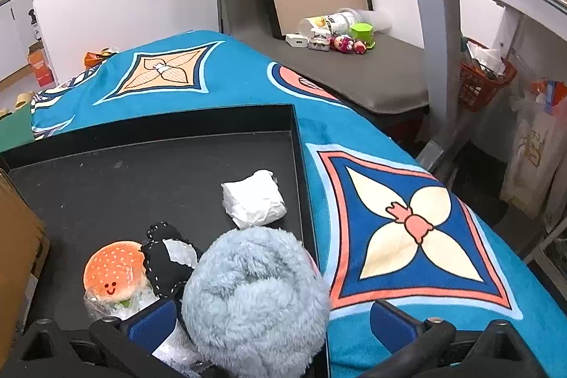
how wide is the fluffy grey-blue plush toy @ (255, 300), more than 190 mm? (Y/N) N
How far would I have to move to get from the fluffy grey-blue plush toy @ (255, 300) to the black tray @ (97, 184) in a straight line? Around 234 mm
